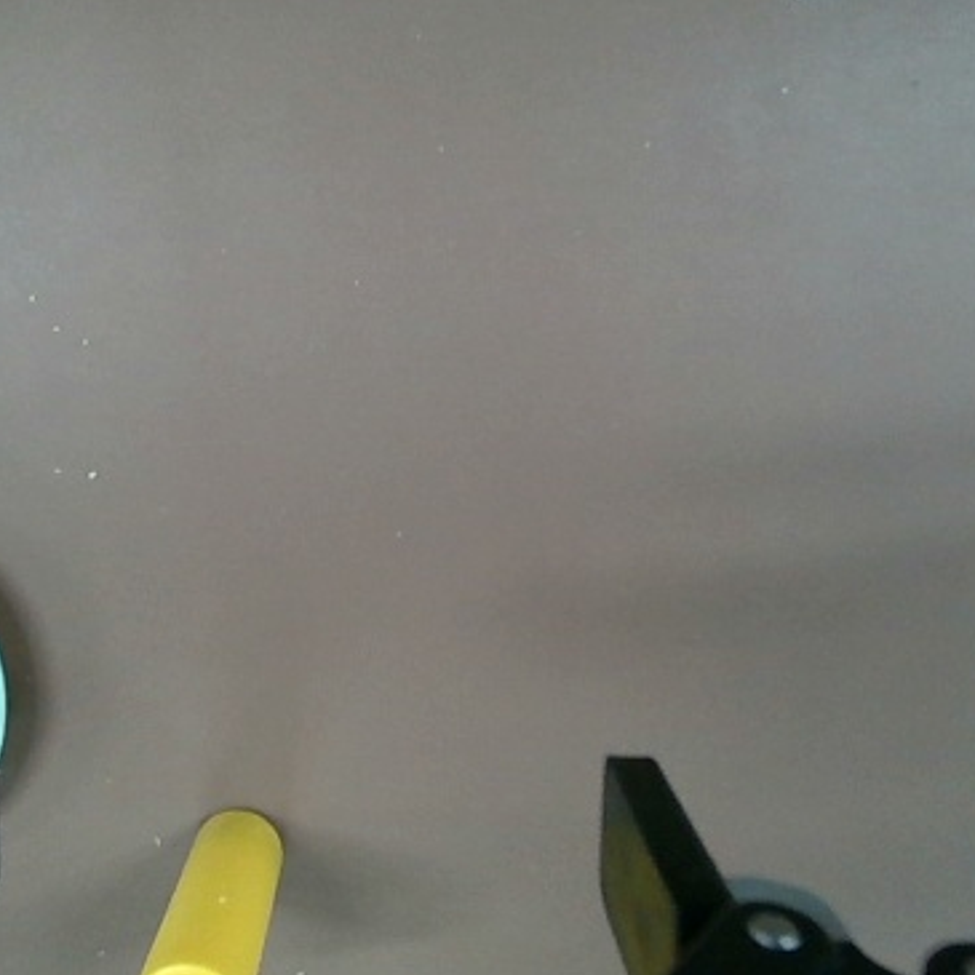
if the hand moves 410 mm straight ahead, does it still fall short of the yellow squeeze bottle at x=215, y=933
nope

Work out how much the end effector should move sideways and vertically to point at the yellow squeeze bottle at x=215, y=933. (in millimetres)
Slide 57 mm left and 200 mm down.

